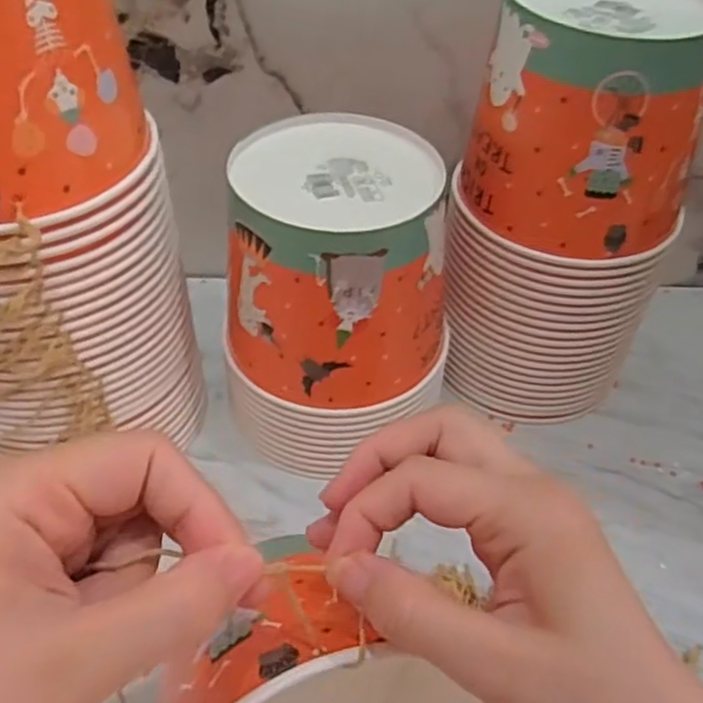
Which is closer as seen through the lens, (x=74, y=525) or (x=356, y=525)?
(x=74, y=525)

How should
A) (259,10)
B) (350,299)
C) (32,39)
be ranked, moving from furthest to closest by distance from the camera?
(259,10)
(350,299)
(32,39)

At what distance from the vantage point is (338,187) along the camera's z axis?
0.44 m

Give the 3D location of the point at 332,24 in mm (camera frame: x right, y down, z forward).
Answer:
(-12, -234, 526)

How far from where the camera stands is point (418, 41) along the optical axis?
0.53 meters

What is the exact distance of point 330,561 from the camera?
234 millimetres

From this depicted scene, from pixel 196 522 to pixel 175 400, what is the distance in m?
0.31

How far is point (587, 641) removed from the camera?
0.20 m

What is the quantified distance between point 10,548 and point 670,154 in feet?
1.31

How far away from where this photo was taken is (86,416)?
442 mm

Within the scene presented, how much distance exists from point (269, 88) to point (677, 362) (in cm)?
43.4

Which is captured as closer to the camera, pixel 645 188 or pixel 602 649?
pixel 602 649

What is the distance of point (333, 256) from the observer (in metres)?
0.40

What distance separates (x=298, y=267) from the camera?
0.41 metres

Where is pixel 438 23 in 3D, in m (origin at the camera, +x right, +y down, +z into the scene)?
(0.063, -0.233, 0.517)

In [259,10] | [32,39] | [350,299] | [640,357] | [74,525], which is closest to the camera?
[74,525]

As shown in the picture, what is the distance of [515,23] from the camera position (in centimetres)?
40.9

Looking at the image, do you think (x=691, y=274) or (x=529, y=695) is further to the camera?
(x=691, y=274)

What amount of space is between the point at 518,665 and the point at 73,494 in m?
0.14

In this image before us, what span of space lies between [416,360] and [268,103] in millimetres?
242

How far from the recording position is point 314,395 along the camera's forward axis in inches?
18.36

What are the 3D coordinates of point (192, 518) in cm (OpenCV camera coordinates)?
(-4.6, 4.8, 20.8)

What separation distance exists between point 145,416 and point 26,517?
302 mm
